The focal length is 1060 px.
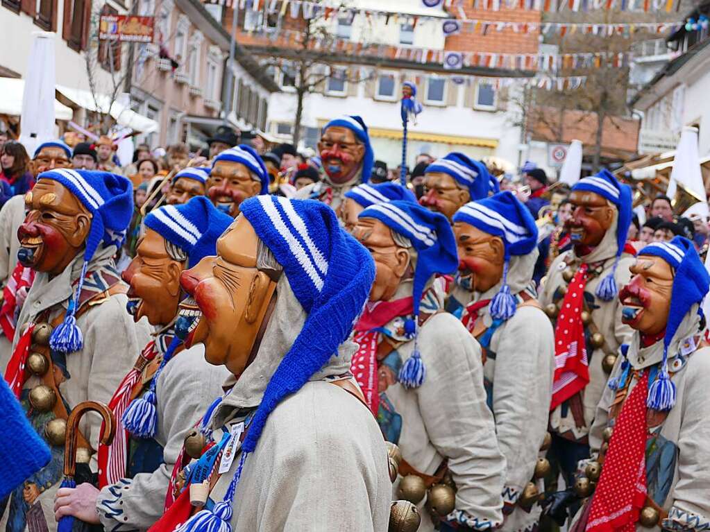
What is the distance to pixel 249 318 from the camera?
8.75ft

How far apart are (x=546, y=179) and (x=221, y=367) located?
39.8 feet

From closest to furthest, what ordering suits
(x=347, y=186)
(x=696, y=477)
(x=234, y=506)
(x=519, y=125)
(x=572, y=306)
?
(x=234, y=506) < (x=696, y=477) < (x=572, y=306) < (x=347, y=186) < (x=519, y=125)

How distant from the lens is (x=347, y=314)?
2650mm

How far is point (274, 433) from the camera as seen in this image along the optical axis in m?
2.50

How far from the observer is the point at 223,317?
2.65m

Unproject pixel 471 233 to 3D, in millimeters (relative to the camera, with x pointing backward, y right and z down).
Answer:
(-5816, 637, -178)

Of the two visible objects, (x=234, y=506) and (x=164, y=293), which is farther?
(x=164, y=293)

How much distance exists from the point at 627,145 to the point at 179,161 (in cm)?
4164

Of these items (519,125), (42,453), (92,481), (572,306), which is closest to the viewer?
(42,453)

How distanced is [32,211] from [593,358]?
3841mm

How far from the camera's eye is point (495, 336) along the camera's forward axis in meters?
5.52

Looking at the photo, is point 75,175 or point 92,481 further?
point 75,175

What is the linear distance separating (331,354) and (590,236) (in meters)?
5.06

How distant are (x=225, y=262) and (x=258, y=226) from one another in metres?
0.13

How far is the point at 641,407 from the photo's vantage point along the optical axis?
5.17m

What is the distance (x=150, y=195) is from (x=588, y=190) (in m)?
4.78

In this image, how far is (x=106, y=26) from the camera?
65.5ft

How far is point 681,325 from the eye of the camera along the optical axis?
5.17 metres

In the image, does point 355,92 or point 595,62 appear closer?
point 595,62

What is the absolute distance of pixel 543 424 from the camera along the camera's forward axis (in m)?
5.23

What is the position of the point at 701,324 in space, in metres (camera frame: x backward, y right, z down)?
(-5.20, 1.69, 0.28)

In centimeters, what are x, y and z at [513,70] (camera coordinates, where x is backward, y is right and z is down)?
(-5456, 815, -1003)
